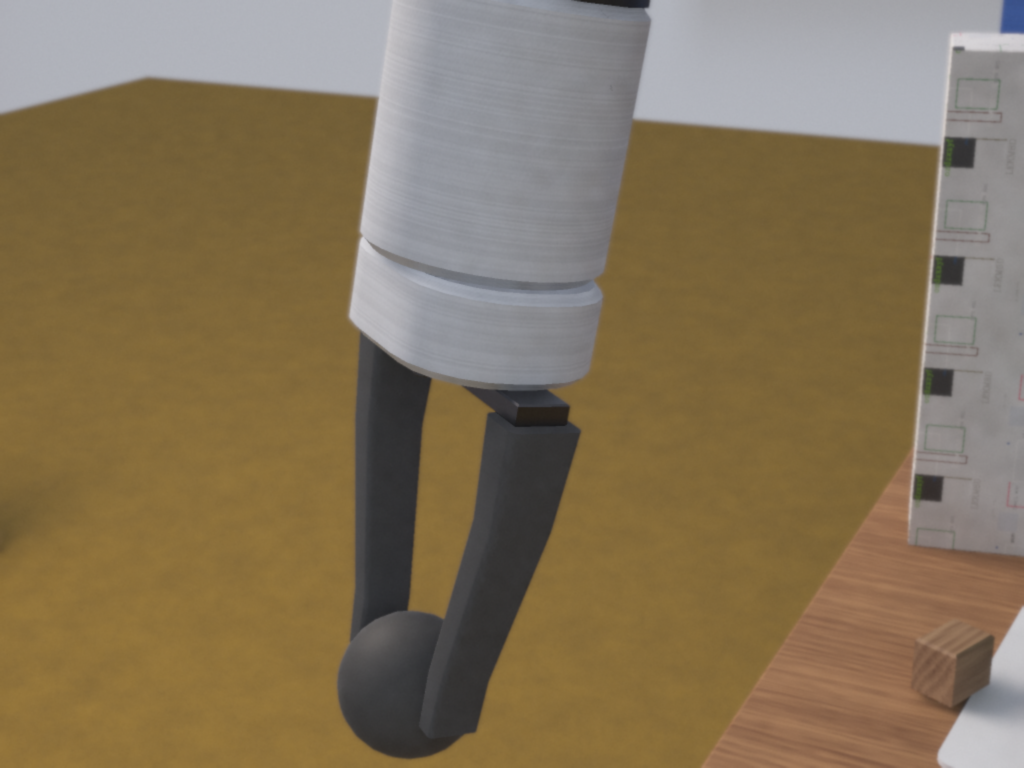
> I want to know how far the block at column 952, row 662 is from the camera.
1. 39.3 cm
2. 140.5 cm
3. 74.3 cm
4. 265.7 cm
3
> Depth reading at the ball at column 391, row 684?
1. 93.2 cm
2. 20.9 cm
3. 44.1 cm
3
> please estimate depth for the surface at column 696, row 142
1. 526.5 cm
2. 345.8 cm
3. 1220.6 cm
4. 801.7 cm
1
